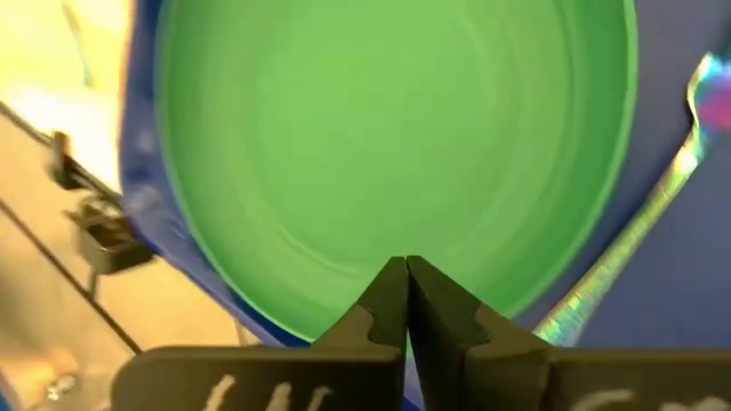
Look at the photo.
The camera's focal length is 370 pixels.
Checking: how far is the fork at x=640, y=228 from pixel x=611, y=259, in inches? Digits only.
Answer: 0.7
does the fork at x=640, y=228 sit further than 3 in away from the lens
Answer yes or no.
Answer: Yes.
So how far away from us is pixel x=611, y=259 in this picture, in inches? Digits only.
Answer: 6.8
between pixel x=346, y=109 and pixel x=673, y=325 which is further from camera
Answer: pixel x=346, y=109
How much is the distance from pixel x=69, y=370 to pixel x=673, y=325, in inches? Digits only.
Answer: 127.1
Report the depth value at pixel x=467, y=367. Answer in inches. Digits only.
Answer: 2.2
Please report the distance between the lens and pixel x=506, y=51. Answer in inches. Digits only.
Answer: 6.7
If you stretched a string from pixel x=467, y=367 straight to pixel x=346, y=109, how long would it be, in inches? Digits only.
Answer: 7.4
